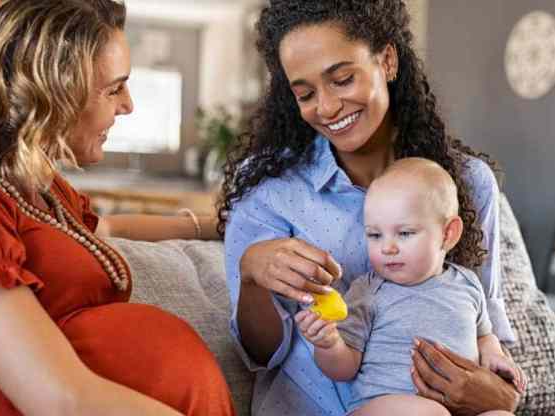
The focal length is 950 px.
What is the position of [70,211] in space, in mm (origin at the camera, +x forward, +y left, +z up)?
(1491, 325, -6)

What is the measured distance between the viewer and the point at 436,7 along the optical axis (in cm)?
722

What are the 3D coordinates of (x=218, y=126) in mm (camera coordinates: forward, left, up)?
(7229, 448, 618)

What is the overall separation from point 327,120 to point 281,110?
0.20 m

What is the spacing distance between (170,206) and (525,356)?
3.92m

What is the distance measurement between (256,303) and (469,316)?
0.38m

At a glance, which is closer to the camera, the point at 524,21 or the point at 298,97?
the point at 298,97

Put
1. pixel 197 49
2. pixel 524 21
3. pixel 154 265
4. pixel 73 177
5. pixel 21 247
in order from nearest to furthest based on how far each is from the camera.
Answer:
pixel 21 247, pixel 154 265, pixel 524 21, pixel 73 177, pixel 197 49

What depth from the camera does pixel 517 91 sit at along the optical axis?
255 inches

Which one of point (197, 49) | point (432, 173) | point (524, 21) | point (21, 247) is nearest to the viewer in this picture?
point (21, 247)

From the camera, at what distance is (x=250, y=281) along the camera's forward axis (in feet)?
5.28

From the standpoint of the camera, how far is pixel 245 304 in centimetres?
175

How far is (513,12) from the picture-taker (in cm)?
654

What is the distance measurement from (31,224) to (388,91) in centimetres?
87

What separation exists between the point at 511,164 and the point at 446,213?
5061mm

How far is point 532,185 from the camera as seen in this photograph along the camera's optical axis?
6356 mm

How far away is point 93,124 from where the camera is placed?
1.35 metres

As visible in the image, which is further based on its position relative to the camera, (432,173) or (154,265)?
(154,265)

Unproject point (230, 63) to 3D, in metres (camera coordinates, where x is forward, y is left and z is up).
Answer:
(10.14, 0.50, 1.54)

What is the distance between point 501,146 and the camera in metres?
6.62

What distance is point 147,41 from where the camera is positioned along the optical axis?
406 inches

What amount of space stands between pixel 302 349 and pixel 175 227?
576 mm

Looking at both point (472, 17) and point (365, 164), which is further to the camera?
point (472, 17)
